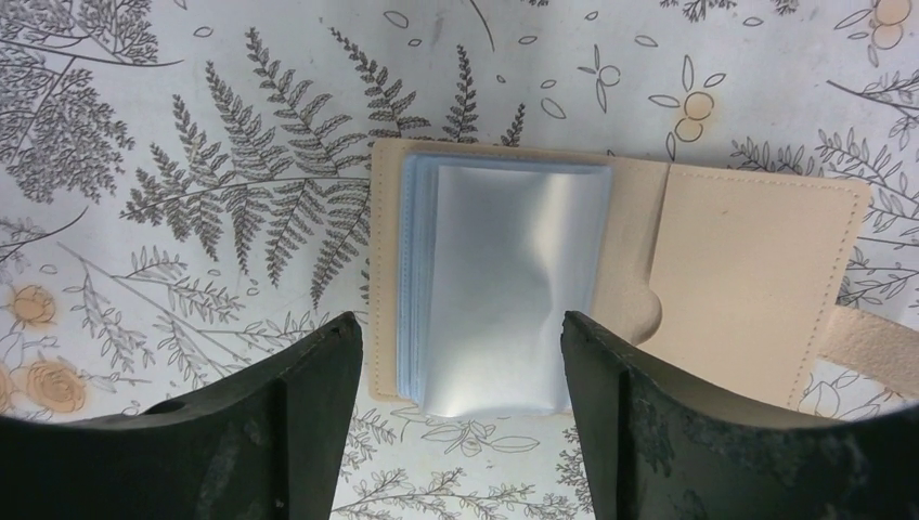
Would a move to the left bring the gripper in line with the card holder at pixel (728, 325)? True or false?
False
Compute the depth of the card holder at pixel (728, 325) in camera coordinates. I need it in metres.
0.174 meters
